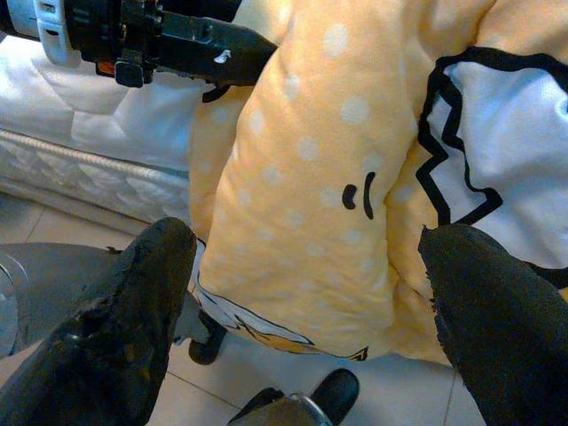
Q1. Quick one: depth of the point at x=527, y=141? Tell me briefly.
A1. I'd say 14.0 cm.

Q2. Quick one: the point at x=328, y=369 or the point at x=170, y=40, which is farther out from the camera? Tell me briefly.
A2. I think the point at x=328, y=369.

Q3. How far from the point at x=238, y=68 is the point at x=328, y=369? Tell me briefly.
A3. Roughly 63.7 cm.

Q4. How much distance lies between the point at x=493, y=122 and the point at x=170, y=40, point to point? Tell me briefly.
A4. 14.5 cm

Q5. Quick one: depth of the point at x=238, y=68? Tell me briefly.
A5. Roughly 18.1 cm from the viewpoint.

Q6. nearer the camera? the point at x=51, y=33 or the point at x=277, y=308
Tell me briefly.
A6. Looks like the point at x=51, y=33.

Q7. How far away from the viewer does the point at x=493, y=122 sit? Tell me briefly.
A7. 14.3 cm from the camera.

